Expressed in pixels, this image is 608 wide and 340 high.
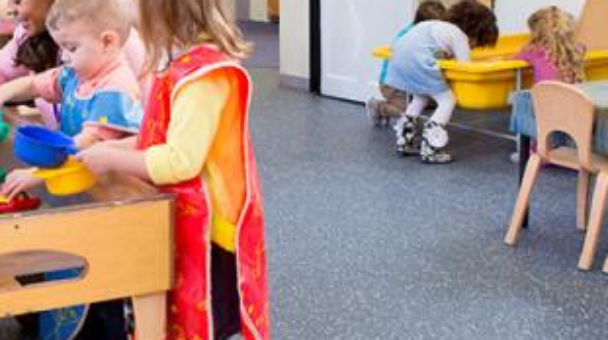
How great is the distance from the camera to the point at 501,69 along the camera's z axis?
5.91m

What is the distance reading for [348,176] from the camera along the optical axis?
5829mm

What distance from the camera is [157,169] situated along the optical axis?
2.40 meters

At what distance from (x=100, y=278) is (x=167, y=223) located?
0.17 meters

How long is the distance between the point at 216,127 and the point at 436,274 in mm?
2006

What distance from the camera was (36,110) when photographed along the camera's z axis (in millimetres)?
3195

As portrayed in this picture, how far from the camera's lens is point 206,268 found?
2.55 metres

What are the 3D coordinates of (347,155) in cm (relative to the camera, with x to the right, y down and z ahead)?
(20, -7, 628)

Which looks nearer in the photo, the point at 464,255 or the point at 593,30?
the point at 464,255

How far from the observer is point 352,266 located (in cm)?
442

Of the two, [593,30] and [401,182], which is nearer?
[401,182]

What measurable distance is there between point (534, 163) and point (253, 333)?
2.23 metres

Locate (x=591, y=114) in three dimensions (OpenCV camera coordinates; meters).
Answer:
(0.93, -0.19, 4.31)

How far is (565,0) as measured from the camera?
7.19 metres

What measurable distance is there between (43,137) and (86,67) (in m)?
0.25

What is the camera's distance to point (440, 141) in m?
6.06

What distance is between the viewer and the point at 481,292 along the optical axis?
4.17 metres

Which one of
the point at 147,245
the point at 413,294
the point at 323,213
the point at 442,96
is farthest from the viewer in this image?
the point at 442,96

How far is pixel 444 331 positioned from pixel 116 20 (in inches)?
62.2

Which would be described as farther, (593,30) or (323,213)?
(593,30)

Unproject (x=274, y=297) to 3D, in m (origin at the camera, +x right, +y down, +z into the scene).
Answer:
(-0.09, 0.40, 4.09)

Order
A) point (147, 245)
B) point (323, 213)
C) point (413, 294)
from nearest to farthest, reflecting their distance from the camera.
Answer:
point (147, 245) < point (413, 294) < point (323, 213)

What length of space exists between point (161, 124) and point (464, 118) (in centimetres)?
491
